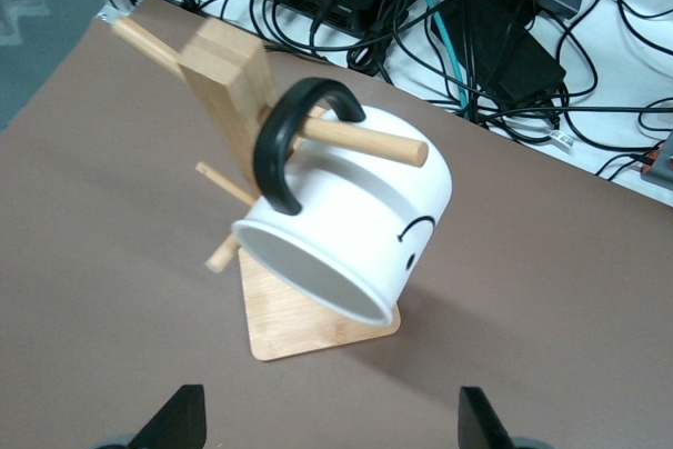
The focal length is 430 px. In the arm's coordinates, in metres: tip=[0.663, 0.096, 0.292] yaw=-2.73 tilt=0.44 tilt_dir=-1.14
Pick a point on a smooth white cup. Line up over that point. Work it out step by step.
Smooth white cup: pixel (351, 248)
Spot straight below the gripper: (354, 407)
Offset right in the picture: about 0.008 m
Offset up in the picture: about 0.066 m
Picture right, in the arm's axes = (cos(yaw), sin(yaw)) = (cos(-2.73), sin(-2.73)) = (-0.916, -0.400)
Picture up, in the arm's axes = (-sin(yaw), cos(yaw)) = (0.400, -0.916)
Move = offset right * picture right + offset up * picture up = 0.008 * (-0.916, -0.400) + 0.066 * (0.400, -0.916) = (0.019, -0.064) m
Target = tip + move = (0.663, 0.096) + (0.019, -0.064) = (0.682, 0.032) m
Length of the move = sqrt(0.019^2 + (-0.064)^2) = 0.067 m
Lined up before moving (within 0.02 m)? 0.067 >= 0.02, so no
